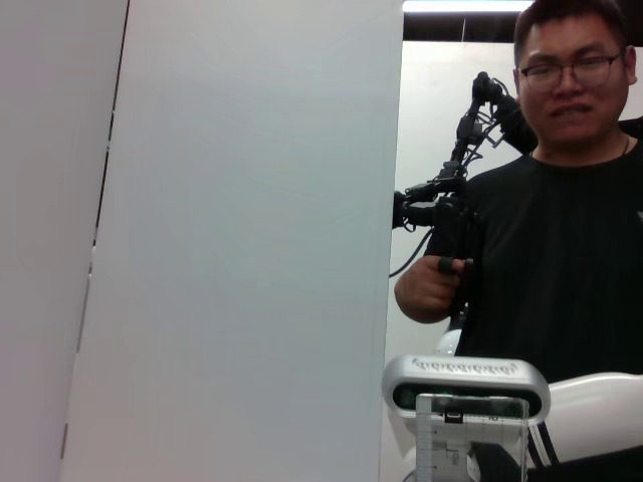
The camera is separated from point (175,242) by 82 cm.
The distance of point (175,242) from point (211,257) is about 5 cm.
Measured in 3D, the distance from point (330,417) to point (360,222) is 26 cm.
